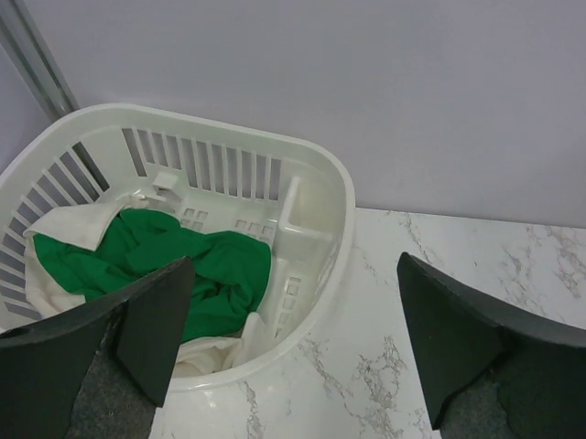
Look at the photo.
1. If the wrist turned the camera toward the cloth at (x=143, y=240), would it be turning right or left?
left
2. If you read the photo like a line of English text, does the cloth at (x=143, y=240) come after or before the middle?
before
